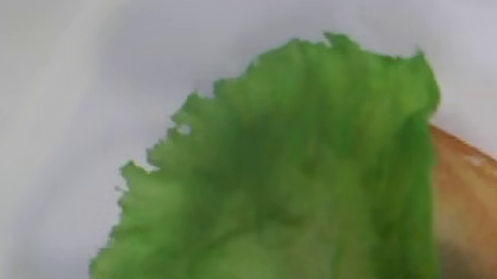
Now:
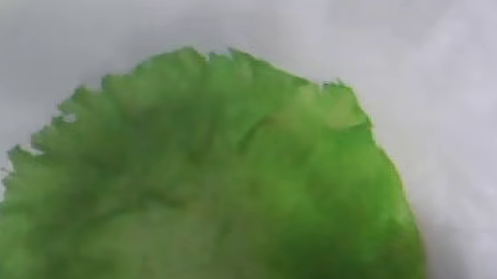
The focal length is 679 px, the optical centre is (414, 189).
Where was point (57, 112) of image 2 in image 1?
[171, 123]
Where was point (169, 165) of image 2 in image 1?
[286, 179]
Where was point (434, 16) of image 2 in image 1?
out of view
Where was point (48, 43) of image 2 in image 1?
[160, 50]
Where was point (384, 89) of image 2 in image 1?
out of view
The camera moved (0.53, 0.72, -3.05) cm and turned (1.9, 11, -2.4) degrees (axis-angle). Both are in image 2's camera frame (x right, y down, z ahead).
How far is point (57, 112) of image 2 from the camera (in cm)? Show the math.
In image 1: (171, 123)
Lens distortion: small
With the camera's turn undone = (171, 123) rotated by (-1.9, -11, 2.4) degrees = (15, 127)
Parallax in x = 15 − 57 = -42 px
Pixels from centre = 15 − 414 = -399 px
Depth = (focal length × move right − pixels from centre × move ahead) / parallax = (679 × 0.53 − (-399) × (-3.05)) / (-42) = (359.87 − 1216.95) / (-42) = -857.08 / (-42) = 20.4 cm
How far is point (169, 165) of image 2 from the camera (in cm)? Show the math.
In image 1: (286, 179)
Lens distortion: small
With the camera's turn undone = (286, 179) rotated by (-1.9, -11, 2.4) degrees = (144, 193)
Parallax in y = 193 − 165 = 28 px
Pixels from centre = 193 − 189 = 4 px
Depth = (focal length × move down − pixels from centre × move ahead) / parallax = (679 × 0.72 − 4 × (-3.05)) / 28 = (488.88 − (-12.2)) / 28 = 501.08 / 28 = 17.9 cm
